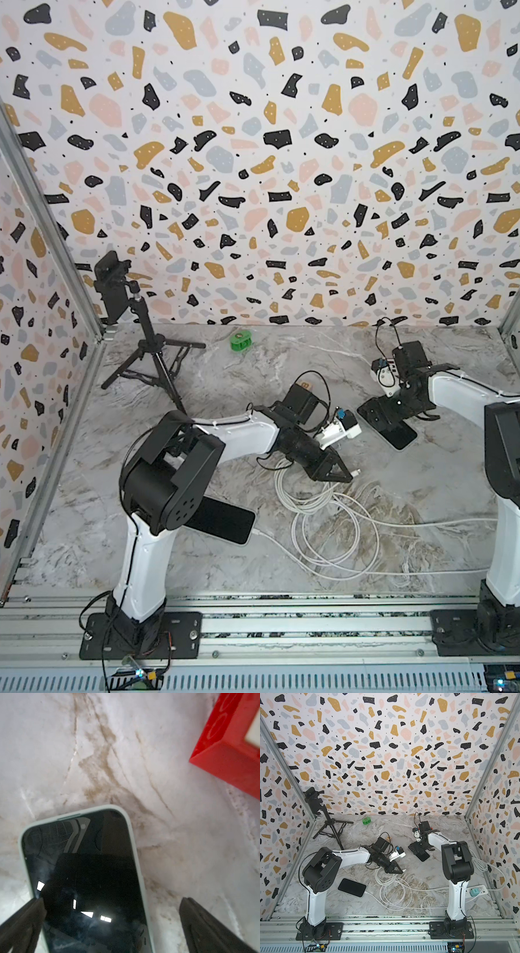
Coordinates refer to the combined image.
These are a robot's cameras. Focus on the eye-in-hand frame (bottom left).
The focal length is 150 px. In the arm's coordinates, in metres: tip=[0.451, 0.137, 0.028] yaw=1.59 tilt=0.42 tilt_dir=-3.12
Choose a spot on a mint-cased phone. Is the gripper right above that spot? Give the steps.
Mint-cased phone: at (88, 884)
Spot straight below the gripper: (114, 902)
Error right in the picture ≈ -0.017 m
Error up in the picture ≈ 0.011 m
Picture right, in the arm's axes = (cos(yaw), sin(yaw)) = (cos(1.59), sin(1.59)) = (-0.019, 1.000)
Picture up, in the arm's axes = (-sin(yaw), cos(yaw)) = (-1.000, -0.019)
Move = error right × picture right + error up × picture up = -0.017 × (-0.019, 1.000) + 0.011 × (-1.000, -0.019) = (-0.011, -0.017) m
Goal = tip + move = (0.451, 0.137) + (-0.011, -0.017) = (0.440, 0.120) m
Length of the move = √((-0.011)² + (-0.017)²) = 0.02025 m
Lined up (within 0.02 m)? 0.02025 ≥ 0.02, so no
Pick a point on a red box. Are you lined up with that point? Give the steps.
Red box: at (259, 767)
Spot straight below the gripper: (114, 902)
Error right in the picture ≈ 0.074 m
Error up in the picture ≈ 0.078 m
Picture right, in the arm's axes = (cos(yaw), sin(yaw)) = (cos(1.59), sin(1.59)) = (-0.019, 1.000)
Picture up, in the arm's axes = (-sin(yaw), cos(yaw)) = (-1.000, -0.019)
Move = error right × picture right + error up × picture up = 0.074 × (-0.019, 1.000) + 0.078 × (-1.000, -0.019) = (-0.079, 0.073) m
Goal = tip + move = (0.451, 0.137) + (-0.079, 0.073) = (0.372, 0.210) m
Length of the move = √((-0.079)² + 0.073²) = 0.108 m
Lined up (within 0.02 m)? 0.108 ≥ 0.02, so no
